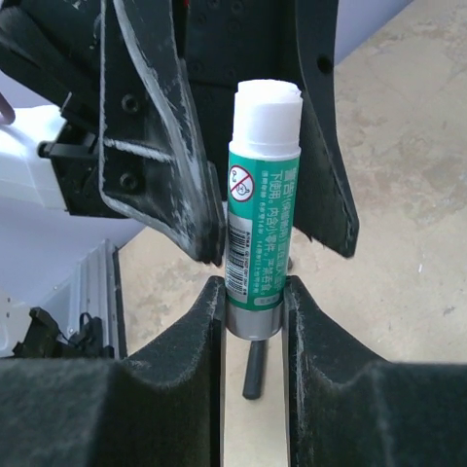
Prompt: Give the along-axis distance from the fingertip plane to the white cap. I need it in cm. Return JSON.
Response: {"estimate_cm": 1.2}

Prompt: Is the fingertip distance to the glue stick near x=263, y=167 shorter than 7.6 cm? Return JSON.
Response: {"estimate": true}

Prompt: How far should the hand move laterally to line up with the white cap in cm? Return JSON. Count right as positive.
Response: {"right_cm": 0.4}

